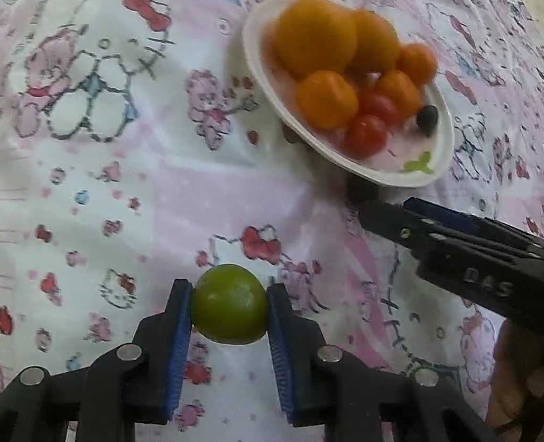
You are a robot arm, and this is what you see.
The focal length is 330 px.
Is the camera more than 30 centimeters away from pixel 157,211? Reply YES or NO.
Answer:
NO
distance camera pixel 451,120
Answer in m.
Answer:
Approx. 0.26 meters
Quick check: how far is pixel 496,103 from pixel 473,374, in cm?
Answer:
Approx. 32 centimeters
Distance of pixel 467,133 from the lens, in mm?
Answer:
Approx. 282 millimeters
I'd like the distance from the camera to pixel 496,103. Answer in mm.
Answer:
Approx. 328 millimeters
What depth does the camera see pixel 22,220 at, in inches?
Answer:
Approx. 5 inches
